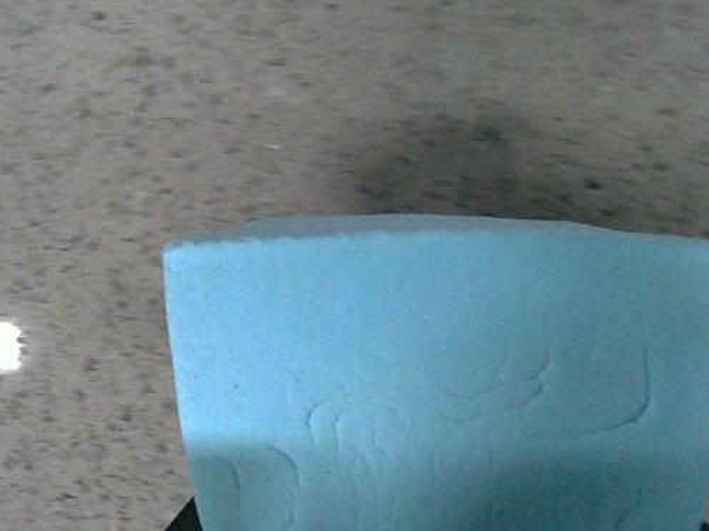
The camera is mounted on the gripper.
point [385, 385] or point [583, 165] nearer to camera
Point [385, 385].
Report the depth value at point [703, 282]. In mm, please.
56 mm.
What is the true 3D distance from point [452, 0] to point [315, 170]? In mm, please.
50 mm.
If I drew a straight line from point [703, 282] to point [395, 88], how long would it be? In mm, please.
93 mm.
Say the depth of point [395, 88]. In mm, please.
135 mm.
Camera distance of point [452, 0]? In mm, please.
131 mm.
